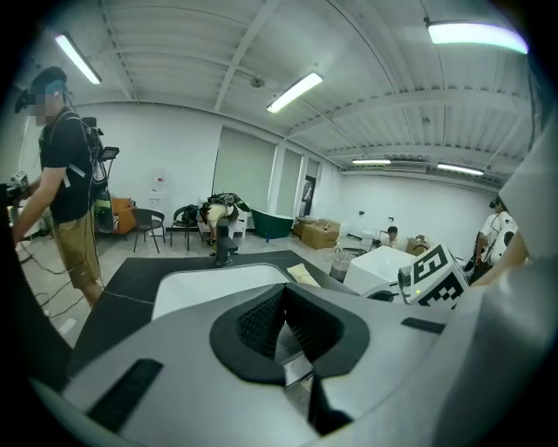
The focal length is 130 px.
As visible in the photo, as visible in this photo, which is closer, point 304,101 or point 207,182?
point 304,101

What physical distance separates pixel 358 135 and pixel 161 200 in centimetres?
464.2

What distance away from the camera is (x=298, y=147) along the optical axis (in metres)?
3.772

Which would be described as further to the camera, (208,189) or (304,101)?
(208,189)

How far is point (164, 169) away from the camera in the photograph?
6.624 feet

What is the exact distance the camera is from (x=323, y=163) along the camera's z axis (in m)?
4.492

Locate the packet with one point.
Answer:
(302, 274)

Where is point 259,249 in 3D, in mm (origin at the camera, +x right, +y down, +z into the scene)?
(-431, 536, 2520)

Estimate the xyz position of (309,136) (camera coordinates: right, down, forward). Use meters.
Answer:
(0.803, -2.408, 3.304)

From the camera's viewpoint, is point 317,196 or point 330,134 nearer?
point 330,134

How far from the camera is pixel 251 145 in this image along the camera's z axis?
305.8cm

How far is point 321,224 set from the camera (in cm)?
327.1

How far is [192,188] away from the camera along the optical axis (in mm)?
2471

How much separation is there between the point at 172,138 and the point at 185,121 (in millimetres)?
451

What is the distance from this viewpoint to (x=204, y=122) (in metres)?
2.229

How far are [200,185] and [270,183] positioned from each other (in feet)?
5.954

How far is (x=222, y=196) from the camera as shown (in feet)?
6.332

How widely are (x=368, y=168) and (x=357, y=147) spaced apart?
1.843m
